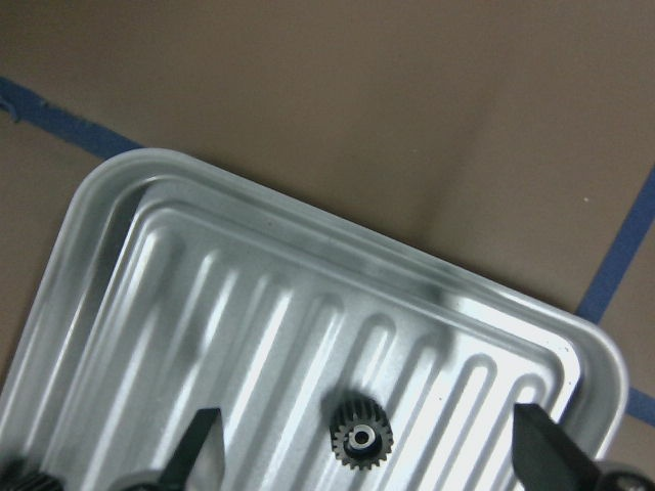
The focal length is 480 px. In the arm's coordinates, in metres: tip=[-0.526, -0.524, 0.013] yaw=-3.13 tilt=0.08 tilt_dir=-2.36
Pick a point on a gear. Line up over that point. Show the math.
Gear: pixel (360, 429)
Where the gripper would land: (363, 412)
Error right in the picture ≈ -0.001 m
Error up in the picture ≈ -0.007 m
Picture right, in the arm's axes = (cos(yaw), sin(yaw)) = (cos(-3.13), sin(-3.13)) = (-1.000, -0.012)
Picture up, in the arm's axes = (-sin(yaw), cos(yaw)) = (0.012, -1.000)
Move = error right × picture right + error up × picture up = -0.001 × (-1.000, -0.012) + (-0.007) × (0.012, -1.000) = (0.001, 0.007) m
New position = tip + move = (-0.526, -0.524) + (0.001, 0.007) = (-0.525, -0.517) m
Length of the move = √(0.001² + 0.007²) = 0.007 m
Lined up already (within 0.02 m)? 0.007 < 0.02, so yes
